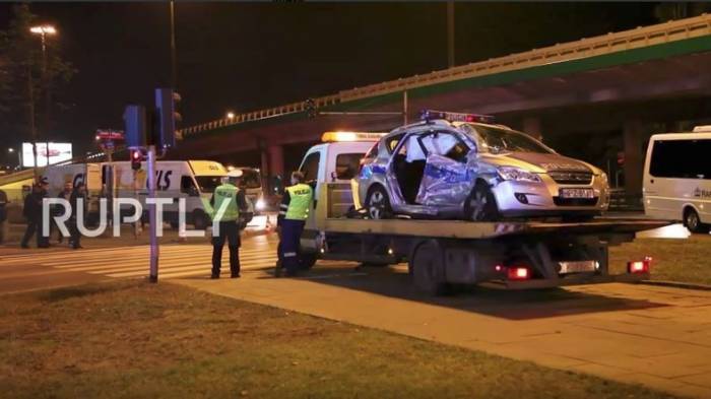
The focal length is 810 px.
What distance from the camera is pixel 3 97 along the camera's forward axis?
164 ft

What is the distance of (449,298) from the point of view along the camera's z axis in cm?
1128

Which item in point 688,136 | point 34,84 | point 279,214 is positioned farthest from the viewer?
point 34,84

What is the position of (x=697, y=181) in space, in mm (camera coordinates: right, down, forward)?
(9262, -495, 22031)

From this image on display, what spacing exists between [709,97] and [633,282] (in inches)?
1488

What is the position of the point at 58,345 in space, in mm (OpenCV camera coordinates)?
(-3015, 1484, 8250)

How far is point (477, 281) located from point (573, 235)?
1338mm

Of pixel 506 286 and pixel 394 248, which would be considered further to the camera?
pixel 394 248

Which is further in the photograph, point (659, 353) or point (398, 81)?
point (398, 81)

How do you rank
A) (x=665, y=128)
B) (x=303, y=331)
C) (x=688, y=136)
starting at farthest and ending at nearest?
1. (x=665, y=128)
2. (x=688, y=136)
3. (x=303, y=331)

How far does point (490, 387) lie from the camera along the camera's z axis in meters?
6.21

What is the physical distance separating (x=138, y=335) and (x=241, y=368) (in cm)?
223

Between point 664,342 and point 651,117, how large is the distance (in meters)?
47.5

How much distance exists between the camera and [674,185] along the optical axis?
22781 mm

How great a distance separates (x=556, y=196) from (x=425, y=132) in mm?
2661

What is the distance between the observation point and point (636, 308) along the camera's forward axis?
10.3 metres

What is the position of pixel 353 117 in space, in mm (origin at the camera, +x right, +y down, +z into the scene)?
(-110, -5926, 58562)

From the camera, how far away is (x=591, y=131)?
217ft

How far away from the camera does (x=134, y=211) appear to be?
31.7m

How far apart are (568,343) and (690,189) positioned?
52.6 feet

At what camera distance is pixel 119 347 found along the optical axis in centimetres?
809

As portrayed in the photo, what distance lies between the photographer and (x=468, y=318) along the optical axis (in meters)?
9.69

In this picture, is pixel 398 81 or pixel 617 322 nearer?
pixel 617 322
